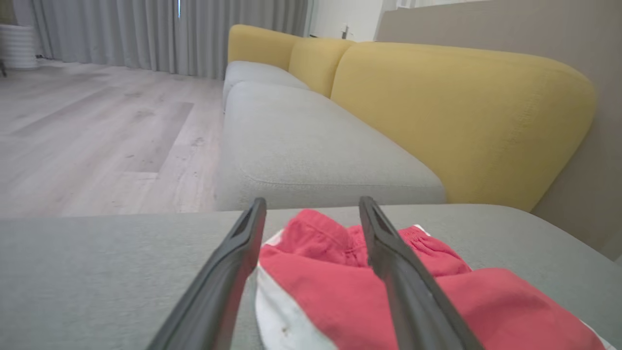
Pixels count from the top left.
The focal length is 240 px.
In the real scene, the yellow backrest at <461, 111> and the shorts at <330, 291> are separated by 69.5 cm, point to point.
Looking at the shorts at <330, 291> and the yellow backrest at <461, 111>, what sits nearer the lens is the shorts.
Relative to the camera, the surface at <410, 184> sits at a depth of 57.3 cm.
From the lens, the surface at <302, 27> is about 305.9 cm away.
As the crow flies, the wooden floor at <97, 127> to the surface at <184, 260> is 152.1 cm.
